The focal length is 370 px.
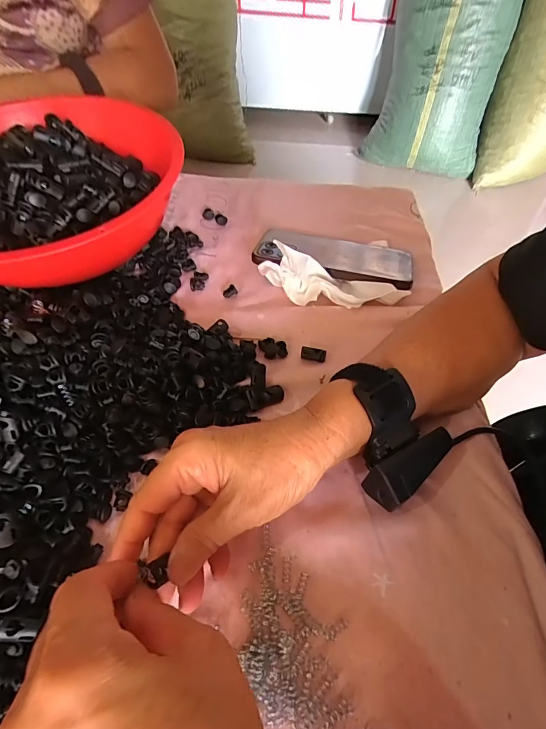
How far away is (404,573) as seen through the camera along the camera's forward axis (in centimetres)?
22.7

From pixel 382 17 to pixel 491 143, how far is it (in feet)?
2.133

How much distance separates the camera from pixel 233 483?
204mm

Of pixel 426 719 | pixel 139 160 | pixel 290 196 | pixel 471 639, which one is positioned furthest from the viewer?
pixel 290 196

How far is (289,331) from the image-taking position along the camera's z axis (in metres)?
0.354

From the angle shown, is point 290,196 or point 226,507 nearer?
point 226,507

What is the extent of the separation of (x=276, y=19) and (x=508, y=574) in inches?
75.54

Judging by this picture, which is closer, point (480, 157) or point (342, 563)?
point (342, 563)

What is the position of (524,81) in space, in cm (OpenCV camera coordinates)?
(84.0, -91.6, 128.8)

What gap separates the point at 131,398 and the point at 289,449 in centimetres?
13.4

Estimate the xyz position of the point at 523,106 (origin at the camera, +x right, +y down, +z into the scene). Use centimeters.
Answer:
(85.1, -84.9, 130.0)

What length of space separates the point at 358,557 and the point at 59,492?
206mm

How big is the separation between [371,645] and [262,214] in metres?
0.445

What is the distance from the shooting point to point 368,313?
0.360 meters

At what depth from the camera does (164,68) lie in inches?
25.07

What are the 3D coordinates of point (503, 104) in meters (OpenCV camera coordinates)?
(0.804, -0.879, 1.341)

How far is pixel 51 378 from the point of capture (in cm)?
27.8

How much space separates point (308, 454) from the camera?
211 millimetres

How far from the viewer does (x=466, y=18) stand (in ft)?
4.063

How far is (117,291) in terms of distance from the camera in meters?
0.373

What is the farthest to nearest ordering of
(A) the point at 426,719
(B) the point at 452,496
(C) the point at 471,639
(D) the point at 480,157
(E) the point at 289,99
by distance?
1. (E) the point at 289,99
2. (D) the point at 480,157
3. (B) the point at 452,496
4. (C) the point at 471,639
5. (A) the point at 426,719

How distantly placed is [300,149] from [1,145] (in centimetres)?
168.7
